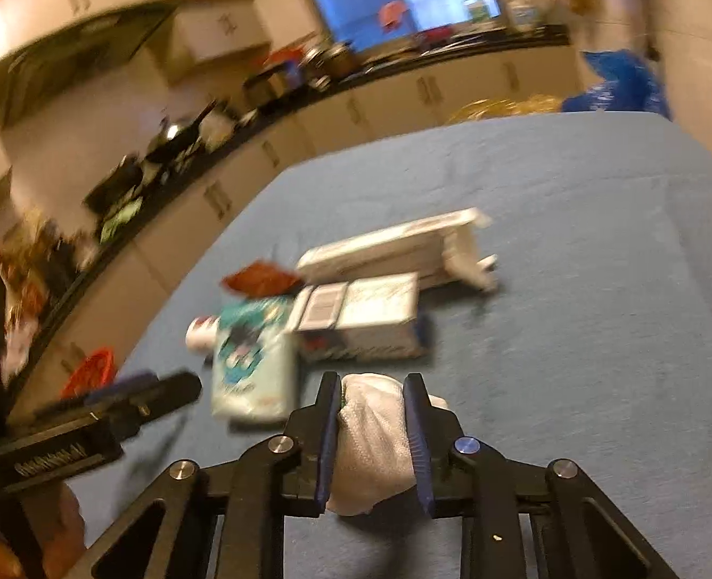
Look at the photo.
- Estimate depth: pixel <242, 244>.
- The estimated depth of pixel <242, 244> from the camera is 41.0 cm.
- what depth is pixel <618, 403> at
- The scene depth at pixel <618, 403> is 11.0 cm.
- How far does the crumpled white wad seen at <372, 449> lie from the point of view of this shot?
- In camera coordinates, the crumpled white wad seen at <372, 449> has a depth of 9.4 cm.
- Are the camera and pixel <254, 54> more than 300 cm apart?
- no
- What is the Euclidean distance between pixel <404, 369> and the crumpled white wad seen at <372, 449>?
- The distance from pixel <404, 369> to the crumpled white wad seen at <372, 449> is 8.9 cm.
